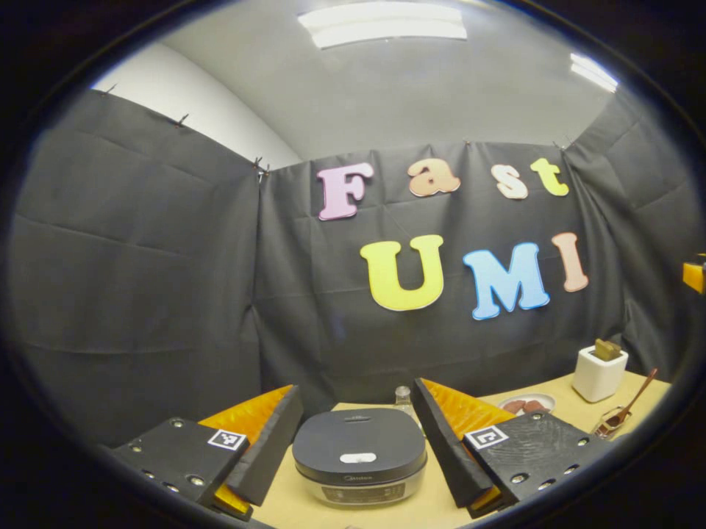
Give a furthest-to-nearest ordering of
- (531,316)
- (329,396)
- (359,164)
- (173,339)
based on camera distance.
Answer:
(359,164)
(329,396)
(531,316)
(173,339)

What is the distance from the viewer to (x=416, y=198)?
1.057 meters

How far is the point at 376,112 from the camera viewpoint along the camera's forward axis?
7.337ft

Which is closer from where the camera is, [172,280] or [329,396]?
[172,280]

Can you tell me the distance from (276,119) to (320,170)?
1.903m

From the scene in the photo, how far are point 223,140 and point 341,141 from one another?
1.736m

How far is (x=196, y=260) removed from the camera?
0.822 meters

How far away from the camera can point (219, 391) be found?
2.349 feet

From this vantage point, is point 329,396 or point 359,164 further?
point 359,164

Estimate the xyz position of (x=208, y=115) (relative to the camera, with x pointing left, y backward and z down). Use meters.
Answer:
(1.223, -1.308, -1.432)

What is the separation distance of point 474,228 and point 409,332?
0.593 metres

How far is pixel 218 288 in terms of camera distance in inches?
35.49

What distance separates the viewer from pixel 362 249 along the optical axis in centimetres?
102.8

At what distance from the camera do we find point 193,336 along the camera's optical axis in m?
0.710

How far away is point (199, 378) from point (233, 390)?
190 millimetres

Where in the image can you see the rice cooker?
[359,455]

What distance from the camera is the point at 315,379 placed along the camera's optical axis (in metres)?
0.926

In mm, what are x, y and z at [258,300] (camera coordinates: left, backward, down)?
(463, -1073, 201)
